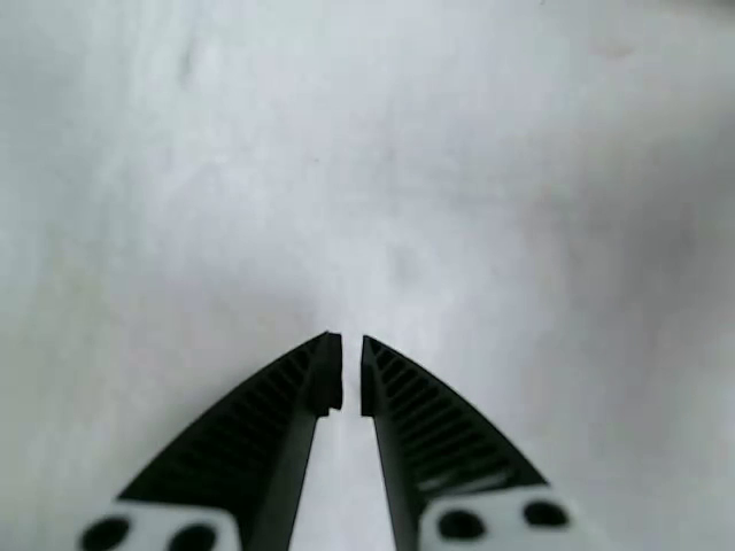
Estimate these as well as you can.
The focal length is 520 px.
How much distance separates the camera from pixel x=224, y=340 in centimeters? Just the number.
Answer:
14.3
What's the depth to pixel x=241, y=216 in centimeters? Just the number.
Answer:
14.8
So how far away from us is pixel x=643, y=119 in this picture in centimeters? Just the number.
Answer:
15.6
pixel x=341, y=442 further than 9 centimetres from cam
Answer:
yes
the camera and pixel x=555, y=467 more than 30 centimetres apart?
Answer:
no
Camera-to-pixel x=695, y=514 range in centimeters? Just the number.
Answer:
14.1
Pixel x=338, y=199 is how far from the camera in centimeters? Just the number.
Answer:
15.0
